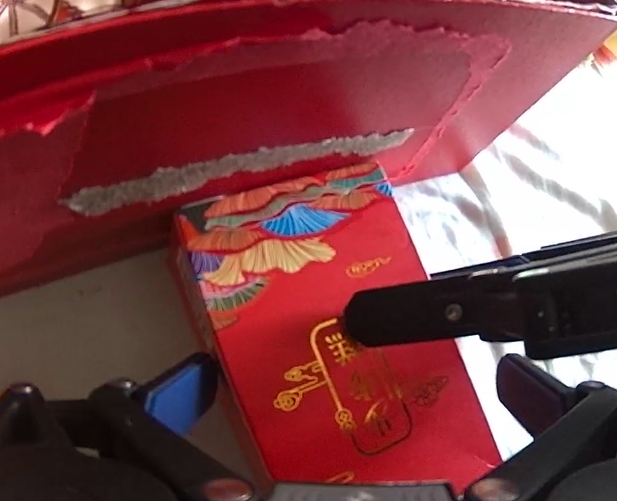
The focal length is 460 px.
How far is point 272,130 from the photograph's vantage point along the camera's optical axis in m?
0.123

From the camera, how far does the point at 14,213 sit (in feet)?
0.342

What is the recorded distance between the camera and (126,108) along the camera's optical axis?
0.088m

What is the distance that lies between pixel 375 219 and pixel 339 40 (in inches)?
3.10

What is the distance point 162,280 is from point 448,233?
0.446 feet

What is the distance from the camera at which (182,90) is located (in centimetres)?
9.0

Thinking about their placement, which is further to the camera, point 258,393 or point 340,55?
point 258,393

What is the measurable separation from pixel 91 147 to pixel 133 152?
0.47 inches

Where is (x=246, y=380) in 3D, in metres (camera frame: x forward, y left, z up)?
(0.130, 0.019, -0.038)

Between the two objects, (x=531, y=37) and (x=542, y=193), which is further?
(x=542, y=193)

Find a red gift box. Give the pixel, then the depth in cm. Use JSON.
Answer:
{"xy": [325, 329], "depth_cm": 14.0}

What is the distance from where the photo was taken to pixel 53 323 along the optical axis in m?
0.159

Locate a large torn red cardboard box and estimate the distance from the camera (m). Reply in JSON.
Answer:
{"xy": [288, 83], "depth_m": 0.103}

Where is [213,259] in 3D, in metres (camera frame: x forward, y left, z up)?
(0.144, 0.030, -0.003)

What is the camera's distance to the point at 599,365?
21.6 cm

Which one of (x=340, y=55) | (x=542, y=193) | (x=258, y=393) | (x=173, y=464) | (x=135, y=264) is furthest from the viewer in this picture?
(x=542, y=193)

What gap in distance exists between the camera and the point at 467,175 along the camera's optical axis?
0.764ft

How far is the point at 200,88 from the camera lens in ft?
0.303

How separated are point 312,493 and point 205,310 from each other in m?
0.086
